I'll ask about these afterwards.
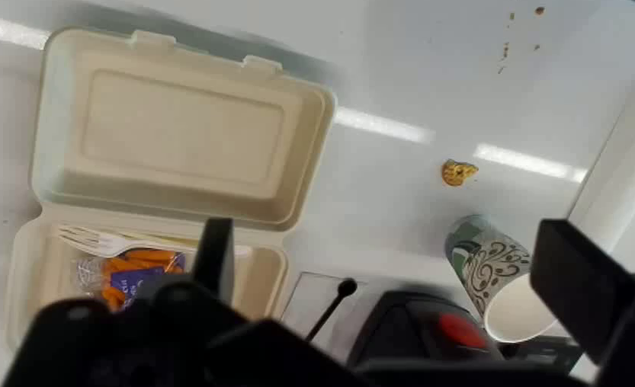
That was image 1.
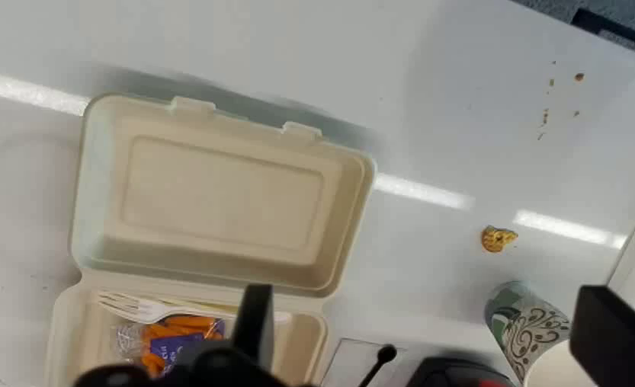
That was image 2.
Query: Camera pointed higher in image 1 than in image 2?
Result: No.
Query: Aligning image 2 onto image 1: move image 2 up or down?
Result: Up.
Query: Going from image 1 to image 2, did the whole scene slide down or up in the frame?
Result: Down.
